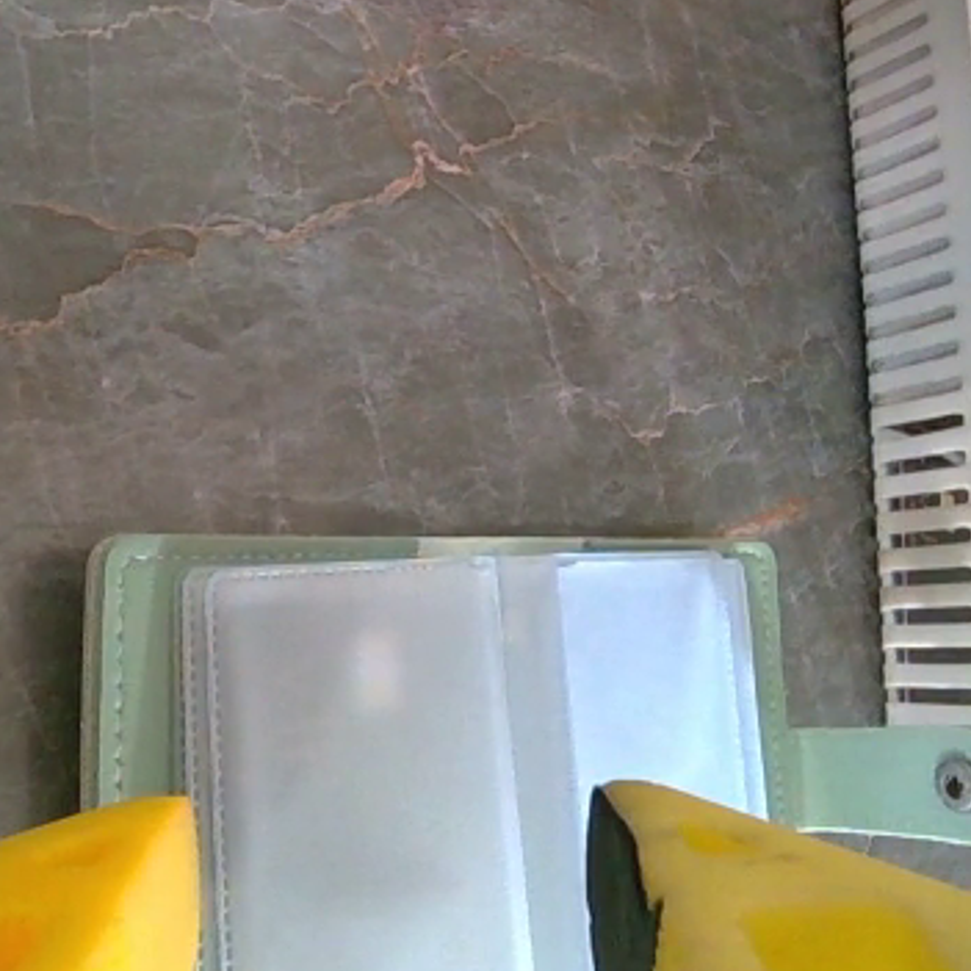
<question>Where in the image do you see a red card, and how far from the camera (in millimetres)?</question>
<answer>There isn't a red card in this view.</answer>
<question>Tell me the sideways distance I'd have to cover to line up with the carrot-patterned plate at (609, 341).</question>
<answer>I don't see a carrot-patterned plate.</answer>
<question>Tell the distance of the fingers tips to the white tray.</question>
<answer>Something like 243 millimeters.</answer>
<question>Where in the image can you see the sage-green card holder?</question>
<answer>(435, 798)</answer>
